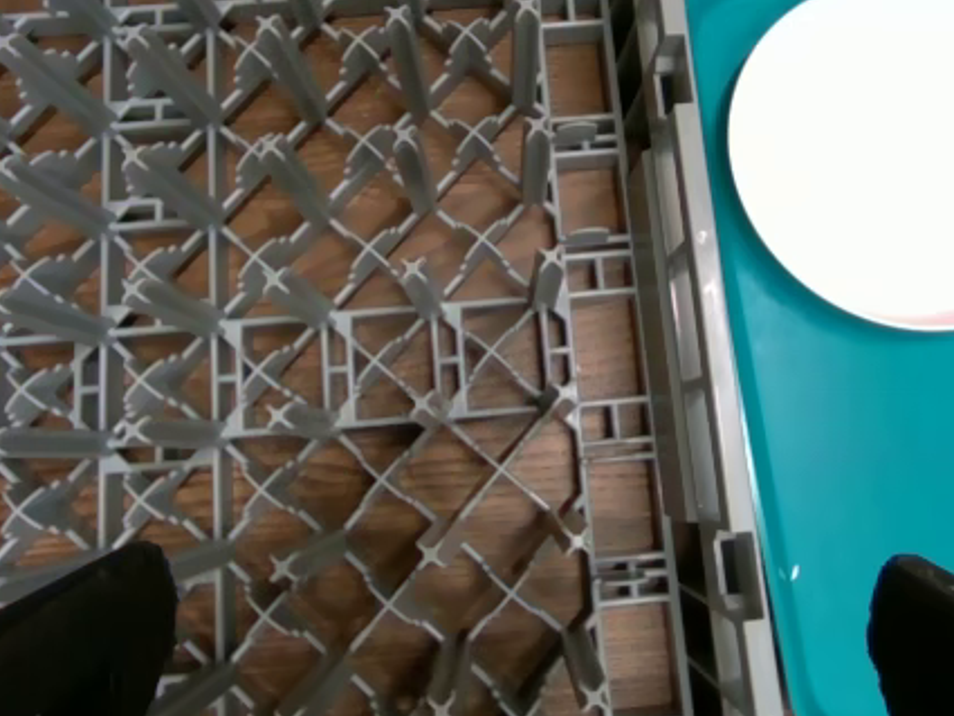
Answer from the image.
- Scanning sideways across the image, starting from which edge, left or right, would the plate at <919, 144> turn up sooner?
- right
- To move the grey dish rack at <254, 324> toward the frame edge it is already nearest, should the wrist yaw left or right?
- right
